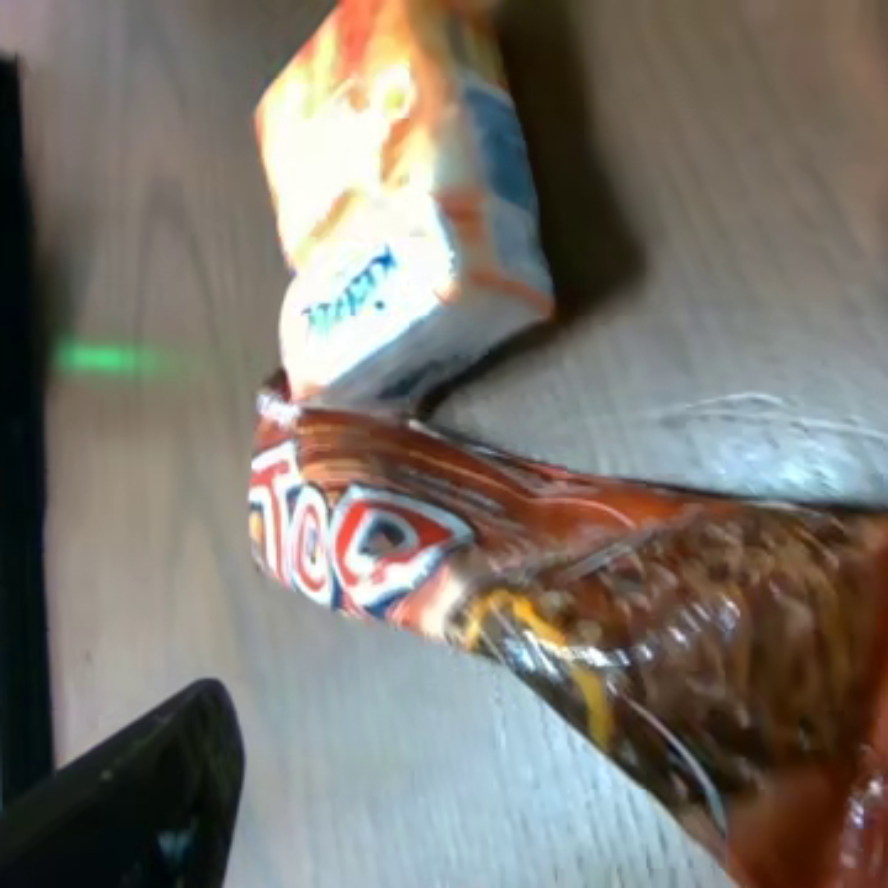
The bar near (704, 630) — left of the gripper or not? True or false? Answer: False
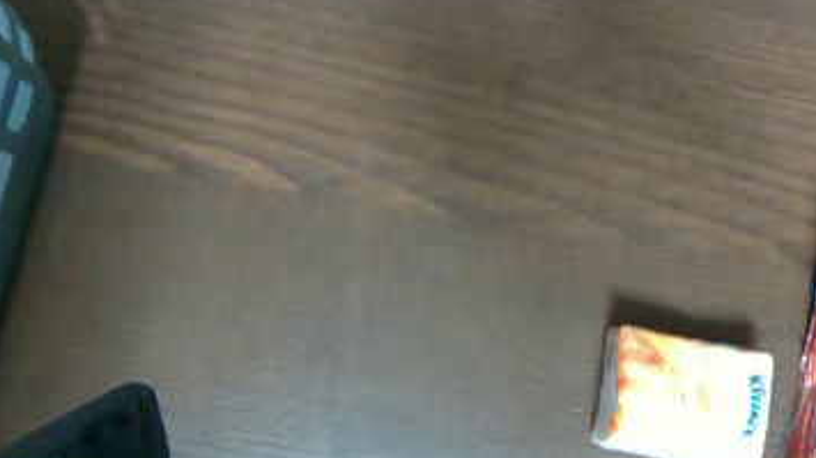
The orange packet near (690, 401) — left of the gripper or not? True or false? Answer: False
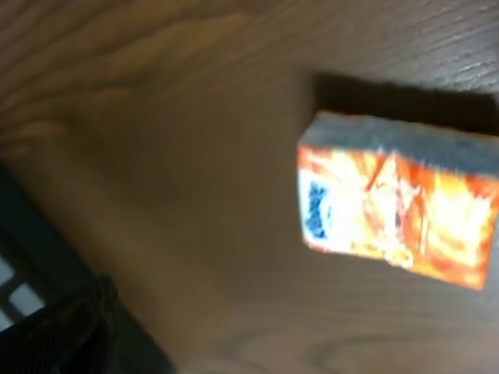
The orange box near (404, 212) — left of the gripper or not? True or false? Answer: False
